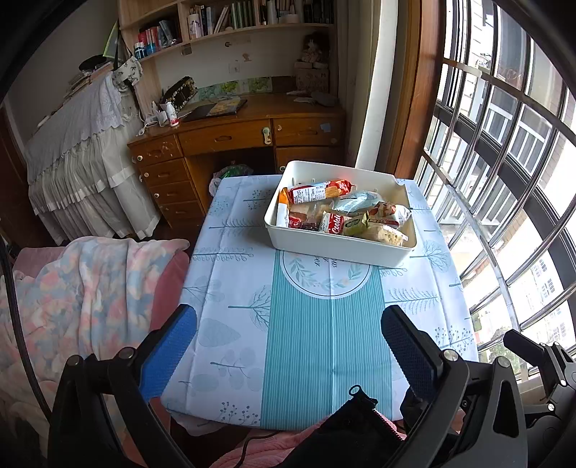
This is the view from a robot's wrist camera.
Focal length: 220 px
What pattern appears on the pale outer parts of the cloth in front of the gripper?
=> The pale outer parts of the cloth bear a pattern of leafy sprigs.
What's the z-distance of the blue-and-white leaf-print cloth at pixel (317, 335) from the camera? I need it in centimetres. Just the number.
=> 38.2
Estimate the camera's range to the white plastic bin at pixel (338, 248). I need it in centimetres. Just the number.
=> 43.6
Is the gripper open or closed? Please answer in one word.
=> Open
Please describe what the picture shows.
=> The picture shows a room with a wooden desk, a barred window and a white bin of packaged goods resting on a cloth-covered surface, with black gripper parts in the foreground.
